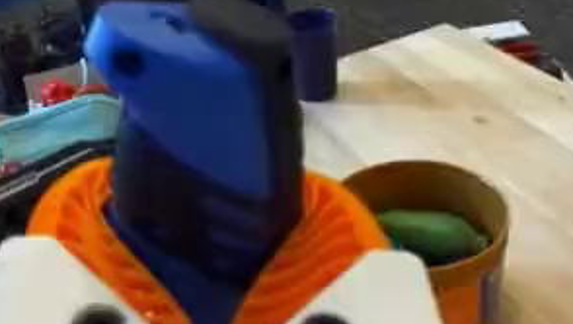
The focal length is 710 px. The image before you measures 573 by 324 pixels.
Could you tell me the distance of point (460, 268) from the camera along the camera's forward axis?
52.4 centimetres

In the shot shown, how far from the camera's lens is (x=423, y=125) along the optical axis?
2.818ft

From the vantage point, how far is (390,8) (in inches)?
120.18

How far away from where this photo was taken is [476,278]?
0.542 m

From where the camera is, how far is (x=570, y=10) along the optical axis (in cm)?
280.6

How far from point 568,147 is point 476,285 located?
304 millimetres

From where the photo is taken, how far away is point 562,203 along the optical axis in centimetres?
71.5

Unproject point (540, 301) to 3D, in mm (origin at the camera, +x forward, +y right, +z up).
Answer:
(619, 203, -112)

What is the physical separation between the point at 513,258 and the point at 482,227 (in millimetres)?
96

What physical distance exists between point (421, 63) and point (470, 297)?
49.2cm

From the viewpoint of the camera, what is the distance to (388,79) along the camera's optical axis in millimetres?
960

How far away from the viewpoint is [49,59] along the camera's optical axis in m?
2.466

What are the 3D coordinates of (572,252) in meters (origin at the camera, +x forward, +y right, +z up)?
(0.660, 0.243, -0.077)

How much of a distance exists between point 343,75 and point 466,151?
0.242 meters

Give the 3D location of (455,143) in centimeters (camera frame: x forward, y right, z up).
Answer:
(82.0, 18.3, 2.1)

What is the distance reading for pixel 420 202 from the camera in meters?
0.607

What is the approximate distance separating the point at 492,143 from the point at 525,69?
6.85 inches
